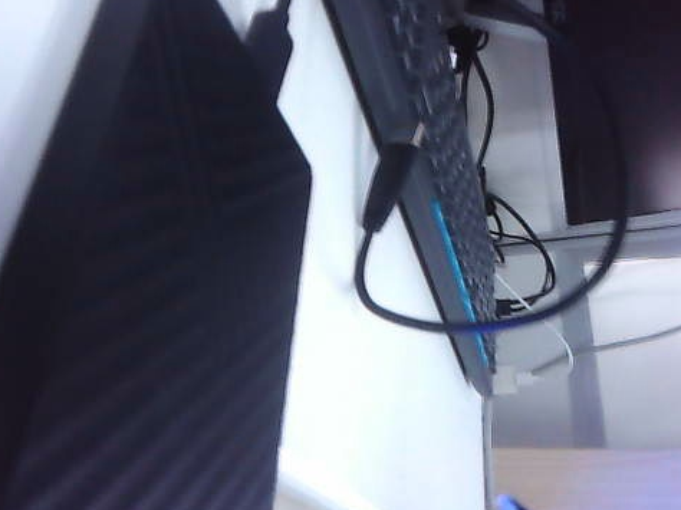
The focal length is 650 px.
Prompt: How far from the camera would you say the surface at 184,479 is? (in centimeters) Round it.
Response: 11 cm

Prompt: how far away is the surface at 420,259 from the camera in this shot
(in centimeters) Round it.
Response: 39 cm

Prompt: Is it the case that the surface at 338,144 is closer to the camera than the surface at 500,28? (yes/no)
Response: Yes

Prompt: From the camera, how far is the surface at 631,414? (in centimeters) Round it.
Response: 77 cm

